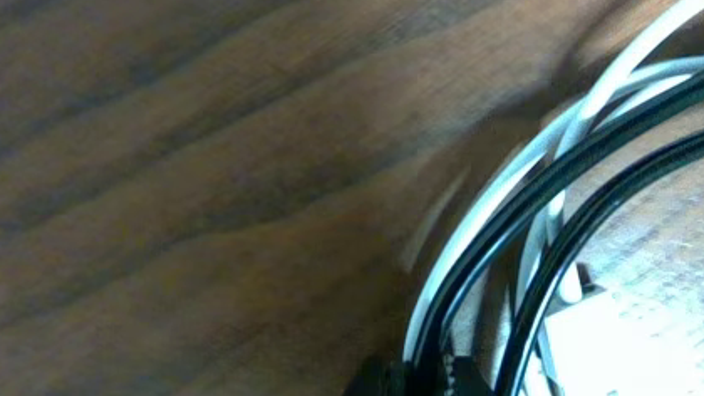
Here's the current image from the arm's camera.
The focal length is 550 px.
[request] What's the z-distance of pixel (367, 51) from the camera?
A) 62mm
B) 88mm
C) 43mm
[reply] B) 88mm
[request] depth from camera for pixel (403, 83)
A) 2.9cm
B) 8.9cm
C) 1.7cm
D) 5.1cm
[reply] B) 8.9cm
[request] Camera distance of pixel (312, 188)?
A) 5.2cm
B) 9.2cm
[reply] B) 9.2cm
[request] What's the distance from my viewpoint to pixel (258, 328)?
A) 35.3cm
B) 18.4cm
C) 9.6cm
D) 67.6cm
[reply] C) 9.6cm
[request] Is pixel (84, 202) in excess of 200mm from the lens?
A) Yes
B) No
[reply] B) No
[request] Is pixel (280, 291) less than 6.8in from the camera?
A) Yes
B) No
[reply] A) Yes
